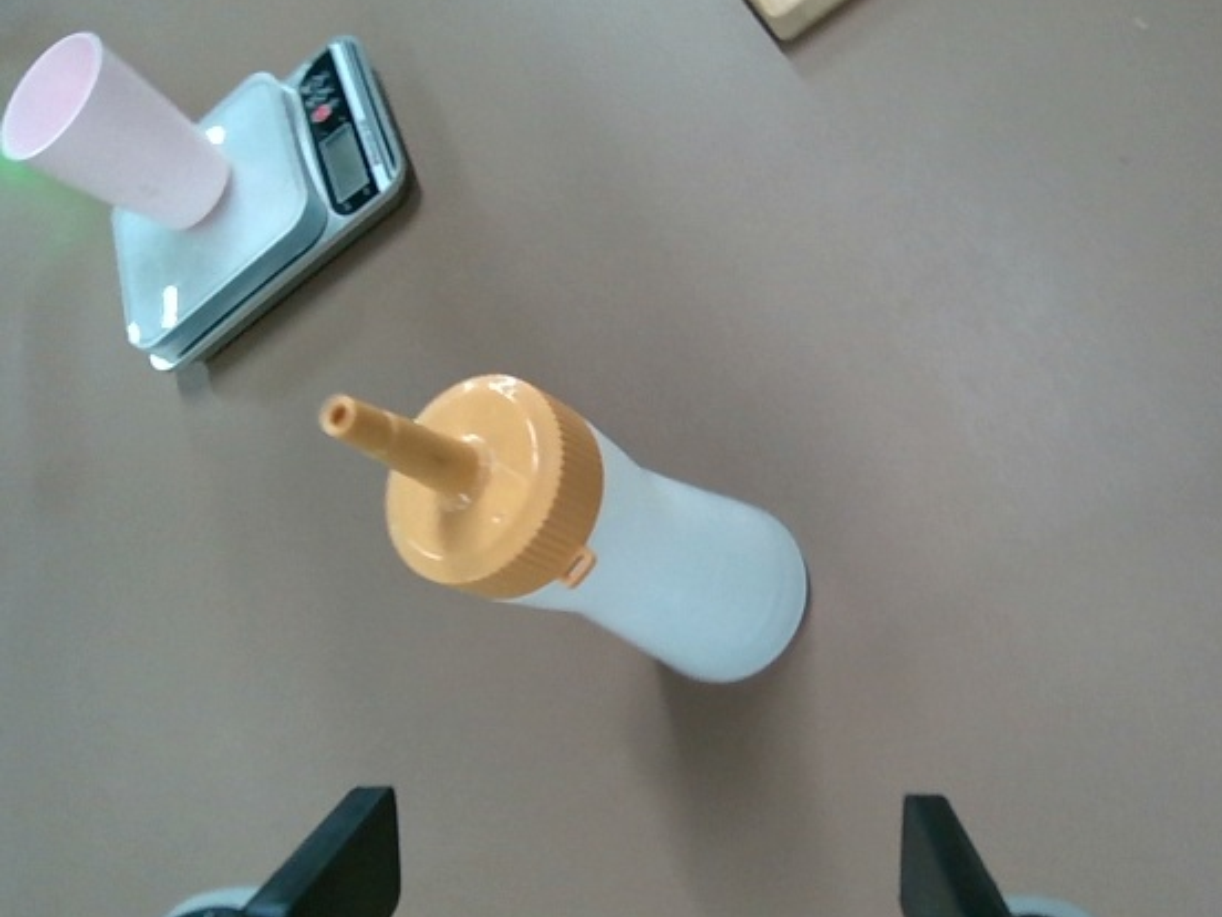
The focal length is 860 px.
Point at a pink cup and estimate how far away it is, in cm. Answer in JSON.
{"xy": [85, 120], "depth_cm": 42.6}
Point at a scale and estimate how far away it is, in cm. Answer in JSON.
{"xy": [313, 147], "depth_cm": 50.7}
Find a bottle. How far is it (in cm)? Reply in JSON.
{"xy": [514, 506], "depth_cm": 19.2}
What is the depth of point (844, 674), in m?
0.318
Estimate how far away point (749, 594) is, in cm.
29.1
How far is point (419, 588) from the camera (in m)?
0.411
